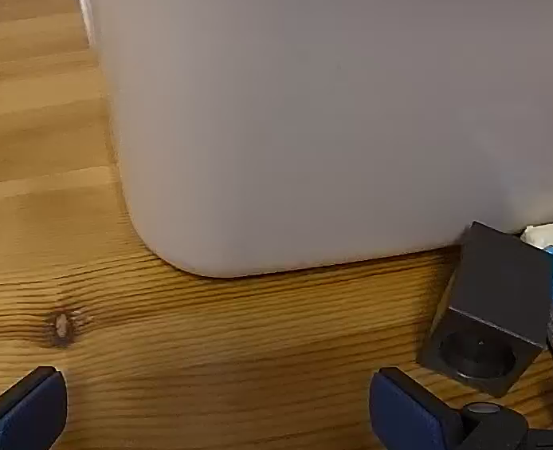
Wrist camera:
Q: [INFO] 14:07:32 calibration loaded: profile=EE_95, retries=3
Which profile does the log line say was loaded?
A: EE_95
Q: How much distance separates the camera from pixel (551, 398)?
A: 18.2cm
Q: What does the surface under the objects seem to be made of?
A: It seems to be made of wood.
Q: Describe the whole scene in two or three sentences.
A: A large, smooth, pale grey object with rounded corners stands on a wooden surface with visible grain and a knot. To the right is a dark block with a round hole in its end, with part of something white and blue behind it. Two dark blue gripper fingertips show at the bottom of the view.
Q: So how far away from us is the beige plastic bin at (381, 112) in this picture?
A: 14.3cm
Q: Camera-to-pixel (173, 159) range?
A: 15.2cm
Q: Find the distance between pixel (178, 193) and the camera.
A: 16.2cm
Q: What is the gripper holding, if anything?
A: Nothing; it looks empty.
